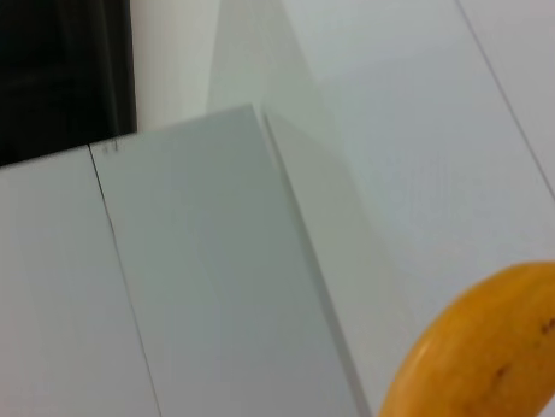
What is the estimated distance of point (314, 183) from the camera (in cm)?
132.4

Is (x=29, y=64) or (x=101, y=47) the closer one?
(x=101, y=47)

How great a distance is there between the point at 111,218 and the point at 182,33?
687mm

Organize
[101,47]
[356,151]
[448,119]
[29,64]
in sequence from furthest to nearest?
[29,64] > [101,47] > [356,151] > [448,119]

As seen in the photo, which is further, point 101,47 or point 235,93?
point 101,47

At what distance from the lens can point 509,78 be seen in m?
0.69

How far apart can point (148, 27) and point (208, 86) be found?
620 mm

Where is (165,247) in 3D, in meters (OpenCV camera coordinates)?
(-0.226, 0.079, 1.462)

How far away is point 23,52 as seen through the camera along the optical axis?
11.867ft

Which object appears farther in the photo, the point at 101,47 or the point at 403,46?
the point at 101,47

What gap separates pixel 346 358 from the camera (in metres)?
1.39

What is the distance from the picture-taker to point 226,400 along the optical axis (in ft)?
4.52

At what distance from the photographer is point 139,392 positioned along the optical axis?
1.38 metres

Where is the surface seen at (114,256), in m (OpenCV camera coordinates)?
(-0.327, 0.096, 1.454)

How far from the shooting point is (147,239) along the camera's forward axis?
146.6 cm

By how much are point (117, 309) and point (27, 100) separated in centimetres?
265.3

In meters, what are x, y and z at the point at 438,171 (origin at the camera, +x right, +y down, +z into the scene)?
(0.184, -0.042, 0.841)

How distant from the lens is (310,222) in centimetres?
142.1

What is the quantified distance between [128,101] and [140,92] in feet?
0.69

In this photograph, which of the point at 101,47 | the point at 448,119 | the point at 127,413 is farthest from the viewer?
the point at 101,47

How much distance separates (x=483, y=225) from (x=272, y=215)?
733 mm

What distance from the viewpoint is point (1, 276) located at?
143.2 cm

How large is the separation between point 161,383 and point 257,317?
220mm
